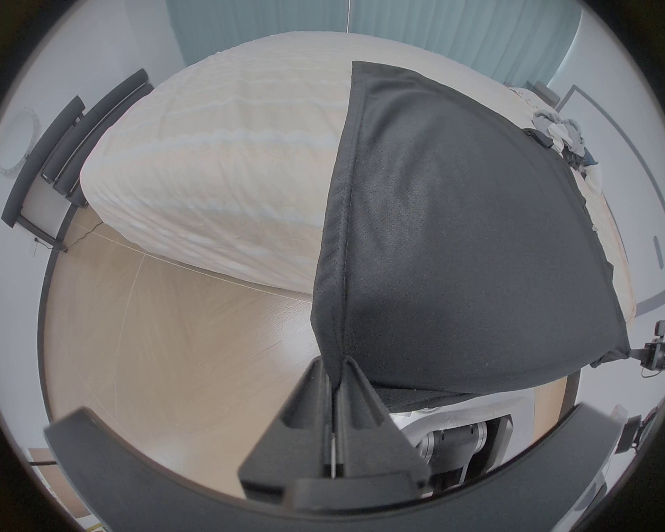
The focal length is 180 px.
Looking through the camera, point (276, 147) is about 13.2 centimetres away.
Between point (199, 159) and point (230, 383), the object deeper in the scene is point (230, 383).
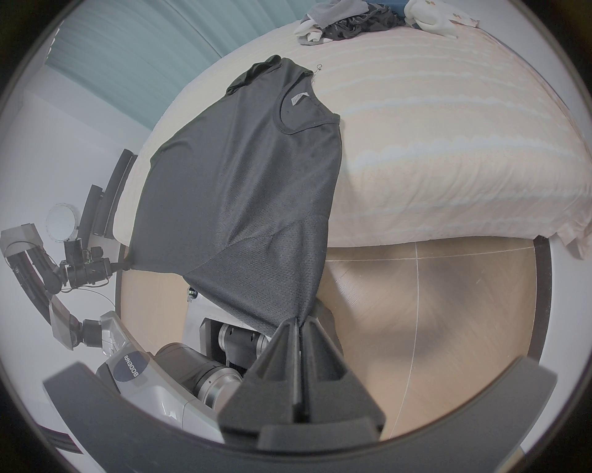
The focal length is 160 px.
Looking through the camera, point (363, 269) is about 50.0 centimetres away.
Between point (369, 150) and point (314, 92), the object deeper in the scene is point (314, 92).
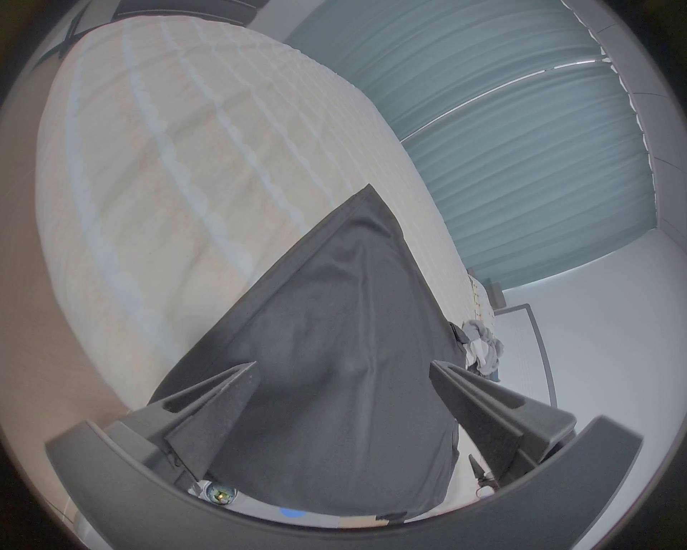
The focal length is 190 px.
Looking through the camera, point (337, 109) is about 39.1 centimetres away.
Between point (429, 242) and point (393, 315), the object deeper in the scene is point (429, 242).
